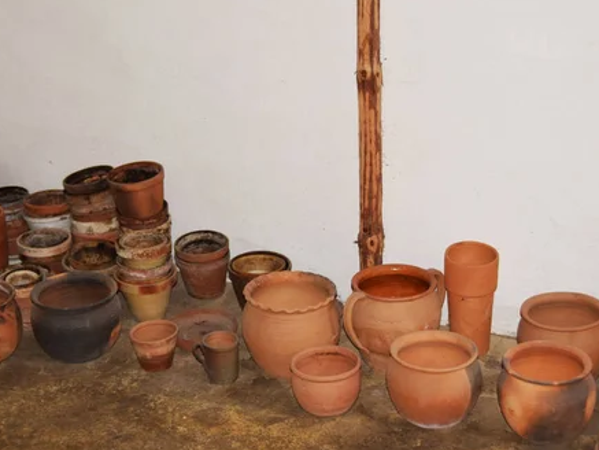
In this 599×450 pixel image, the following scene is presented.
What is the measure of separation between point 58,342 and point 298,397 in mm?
1274

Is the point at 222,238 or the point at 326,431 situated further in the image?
the point at 222,238

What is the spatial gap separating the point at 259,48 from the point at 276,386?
68.7 inches

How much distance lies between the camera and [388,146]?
476 cm

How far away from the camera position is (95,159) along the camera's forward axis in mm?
5610

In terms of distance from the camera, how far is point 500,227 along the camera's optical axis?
466cm

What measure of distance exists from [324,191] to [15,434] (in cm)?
199

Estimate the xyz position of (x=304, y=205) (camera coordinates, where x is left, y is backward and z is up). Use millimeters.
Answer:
(-30, -5111, 108)

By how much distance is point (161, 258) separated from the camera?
5105mm

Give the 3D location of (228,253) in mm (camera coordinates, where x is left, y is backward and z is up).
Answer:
(402, -5262, -159)

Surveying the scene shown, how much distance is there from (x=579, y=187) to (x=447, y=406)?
4.06 feet

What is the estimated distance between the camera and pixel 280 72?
192 inches

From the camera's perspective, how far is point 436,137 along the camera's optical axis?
4.63 metres

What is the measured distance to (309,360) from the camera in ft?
14.5

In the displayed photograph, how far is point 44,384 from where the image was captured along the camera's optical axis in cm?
459

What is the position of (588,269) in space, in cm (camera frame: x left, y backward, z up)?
(-140, -457, -22)

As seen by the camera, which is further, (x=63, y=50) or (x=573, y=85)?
(x=63, y=50)

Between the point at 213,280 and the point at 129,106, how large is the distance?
1.12 metres

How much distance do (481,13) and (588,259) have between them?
129 centimetres

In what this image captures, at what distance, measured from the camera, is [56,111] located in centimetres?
561

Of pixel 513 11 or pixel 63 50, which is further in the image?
pixel 63 50
